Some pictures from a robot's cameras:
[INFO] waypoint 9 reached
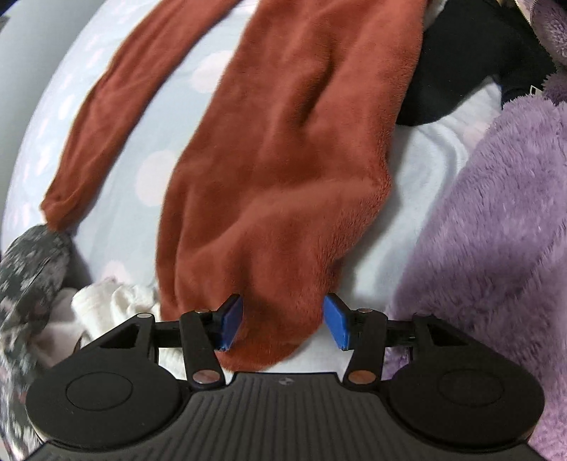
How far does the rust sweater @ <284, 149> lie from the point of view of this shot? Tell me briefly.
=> I'd say 8.0 inches.
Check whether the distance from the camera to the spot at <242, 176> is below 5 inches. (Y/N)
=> N
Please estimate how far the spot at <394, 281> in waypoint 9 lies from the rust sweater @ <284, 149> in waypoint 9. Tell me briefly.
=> Around 5.3 inches.
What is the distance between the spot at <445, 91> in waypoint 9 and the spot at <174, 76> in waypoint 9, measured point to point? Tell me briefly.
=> approx 12.8 inches
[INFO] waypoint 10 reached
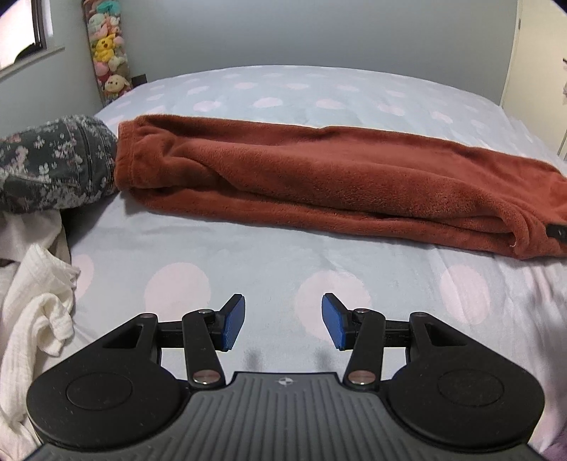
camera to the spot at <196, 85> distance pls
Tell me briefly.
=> Around 28.1 inches.
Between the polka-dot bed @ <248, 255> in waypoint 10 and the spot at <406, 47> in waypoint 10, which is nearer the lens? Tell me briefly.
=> The polka-dot bed @ <248, 255> in waypoint 10, it seems.
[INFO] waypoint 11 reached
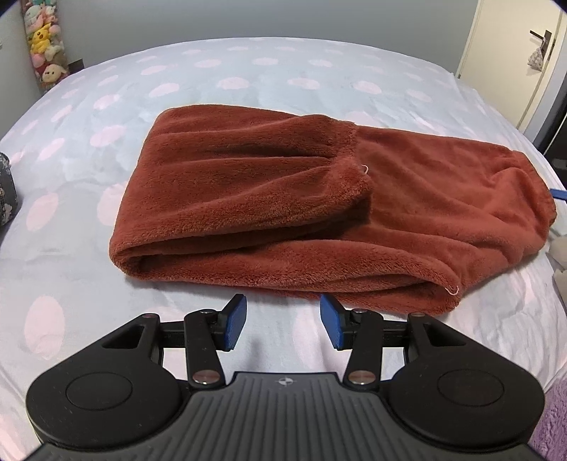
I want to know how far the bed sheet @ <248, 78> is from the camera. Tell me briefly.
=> It's 19.0 inches away.
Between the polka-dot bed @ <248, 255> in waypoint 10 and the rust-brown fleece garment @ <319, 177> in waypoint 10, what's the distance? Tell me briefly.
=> ~4.1 inches
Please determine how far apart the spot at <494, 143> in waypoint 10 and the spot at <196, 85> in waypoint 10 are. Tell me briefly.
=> About 35.2 inches.
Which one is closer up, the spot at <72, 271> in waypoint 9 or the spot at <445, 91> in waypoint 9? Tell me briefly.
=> Should be the spot at <445, 91> in waypoint 9.
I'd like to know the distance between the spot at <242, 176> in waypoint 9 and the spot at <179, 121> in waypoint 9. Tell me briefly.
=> About 5.4 inches apart.
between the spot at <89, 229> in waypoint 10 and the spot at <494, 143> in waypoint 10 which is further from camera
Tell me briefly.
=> Probably the spot at <494, 143> in waypoint 10.
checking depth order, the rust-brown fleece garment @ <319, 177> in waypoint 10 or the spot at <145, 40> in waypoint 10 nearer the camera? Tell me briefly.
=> The rust-brown fleece garment @ <319, 177> in waypoint 10 is the nearer one.
